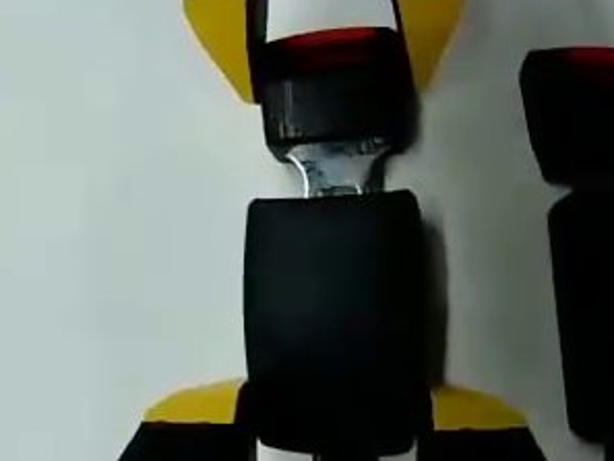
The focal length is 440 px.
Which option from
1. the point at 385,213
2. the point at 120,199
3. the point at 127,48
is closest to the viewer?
the point at 385,213

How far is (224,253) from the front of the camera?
15.5 centimetres

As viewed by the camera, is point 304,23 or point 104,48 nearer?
point 304,23

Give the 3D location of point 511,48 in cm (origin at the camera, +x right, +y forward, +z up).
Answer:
(8.2, 14.9, 7.1)

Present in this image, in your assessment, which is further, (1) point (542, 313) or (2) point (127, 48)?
(2) point (127, 48)

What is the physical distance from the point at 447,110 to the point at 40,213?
0.186 metres

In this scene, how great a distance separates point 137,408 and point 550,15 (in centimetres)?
23.1

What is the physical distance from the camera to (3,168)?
0.197m

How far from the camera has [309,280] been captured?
4.57 inches

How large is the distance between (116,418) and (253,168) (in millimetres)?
113

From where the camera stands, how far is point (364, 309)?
11.0 cm

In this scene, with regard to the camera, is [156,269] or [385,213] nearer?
[385,213]

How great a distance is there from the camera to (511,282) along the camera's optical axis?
0.131 meters

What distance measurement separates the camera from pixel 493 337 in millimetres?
128

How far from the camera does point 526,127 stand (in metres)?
0.141

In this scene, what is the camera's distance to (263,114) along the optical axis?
148 mm

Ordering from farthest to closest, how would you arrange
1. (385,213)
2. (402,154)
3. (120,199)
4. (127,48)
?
(127,48)
(120,199)
(402,154)
(385,213)

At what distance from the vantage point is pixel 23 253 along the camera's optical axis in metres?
0.178

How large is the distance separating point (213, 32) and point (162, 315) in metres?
0.102

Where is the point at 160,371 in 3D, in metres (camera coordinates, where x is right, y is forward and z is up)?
(-0.054, 0.150, -0.053)

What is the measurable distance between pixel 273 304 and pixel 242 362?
0.039 m

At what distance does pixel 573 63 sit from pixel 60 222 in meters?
0.214

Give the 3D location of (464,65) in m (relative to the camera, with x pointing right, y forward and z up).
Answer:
(0.061, 0.152, 0.063)
